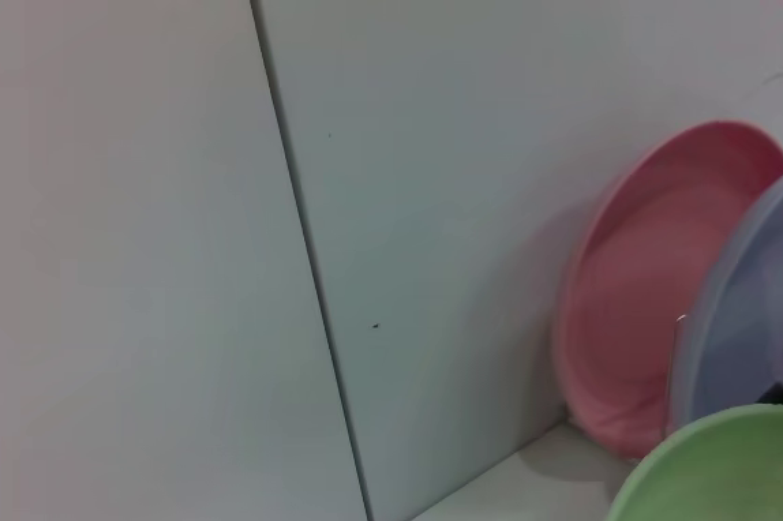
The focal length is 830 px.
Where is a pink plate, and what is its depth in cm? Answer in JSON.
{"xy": [658, 285], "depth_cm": 51.0}
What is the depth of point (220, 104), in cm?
34.0
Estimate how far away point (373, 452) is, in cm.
46.5
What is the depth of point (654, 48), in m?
0.48
